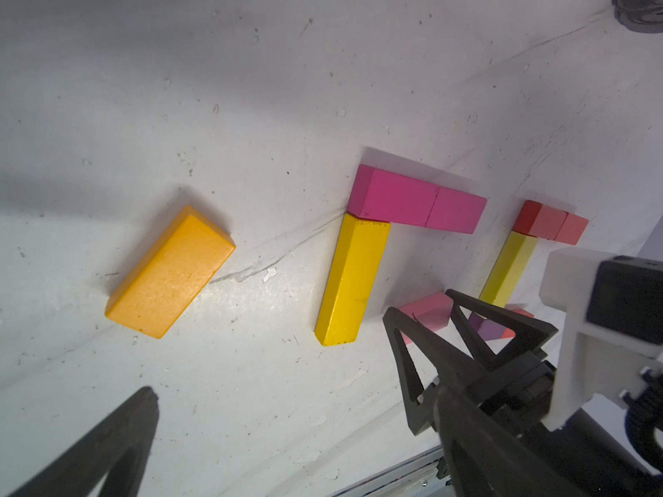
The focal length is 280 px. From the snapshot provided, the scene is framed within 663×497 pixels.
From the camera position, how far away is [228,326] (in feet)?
0.55

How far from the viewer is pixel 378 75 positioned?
0.512 feet

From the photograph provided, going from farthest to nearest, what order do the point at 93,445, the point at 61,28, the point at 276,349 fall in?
the point at 276,349, the point at 61,28, the point at 93,445

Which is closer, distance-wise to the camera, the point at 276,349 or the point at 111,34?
the point at 111,34

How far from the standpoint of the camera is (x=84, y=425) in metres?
0.14

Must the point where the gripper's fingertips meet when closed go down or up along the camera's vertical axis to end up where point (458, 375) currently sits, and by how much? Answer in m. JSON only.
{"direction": "down", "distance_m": 0.023}

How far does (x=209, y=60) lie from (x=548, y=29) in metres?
0.23

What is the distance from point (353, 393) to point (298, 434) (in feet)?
0.19

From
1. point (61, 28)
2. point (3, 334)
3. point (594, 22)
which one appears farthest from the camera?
point (594, 22)

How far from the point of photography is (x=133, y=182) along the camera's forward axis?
114 mm

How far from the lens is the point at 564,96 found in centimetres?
25.3

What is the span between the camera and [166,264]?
121mm

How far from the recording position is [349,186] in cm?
17.4

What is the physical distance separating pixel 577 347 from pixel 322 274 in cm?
14.3

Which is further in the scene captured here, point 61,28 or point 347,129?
point 347,129

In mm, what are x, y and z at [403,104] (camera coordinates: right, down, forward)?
(42, -81, 172)

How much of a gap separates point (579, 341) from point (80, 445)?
0.717ft

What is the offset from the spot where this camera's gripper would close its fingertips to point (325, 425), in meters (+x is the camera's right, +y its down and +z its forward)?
(0.004, 0.105, 0.168)

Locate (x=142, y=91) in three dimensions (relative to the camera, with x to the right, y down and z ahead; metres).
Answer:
(-0.077, -0.059, 0.104)

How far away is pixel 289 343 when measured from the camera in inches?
7.86

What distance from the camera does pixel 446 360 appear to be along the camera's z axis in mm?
192

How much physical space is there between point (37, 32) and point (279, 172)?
0.333ft

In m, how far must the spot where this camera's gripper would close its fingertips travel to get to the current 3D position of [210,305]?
0.09

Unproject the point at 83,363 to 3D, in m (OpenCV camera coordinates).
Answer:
(-0.128, 0.056, 0.131)

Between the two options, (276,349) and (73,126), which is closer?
(73,126)

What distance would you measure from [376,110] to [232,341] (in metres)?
0.16

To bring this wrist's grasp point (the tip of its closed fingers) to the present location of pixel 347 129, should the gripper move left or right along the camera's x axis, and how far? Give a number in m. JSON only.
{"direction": "right", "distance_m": 0.019}
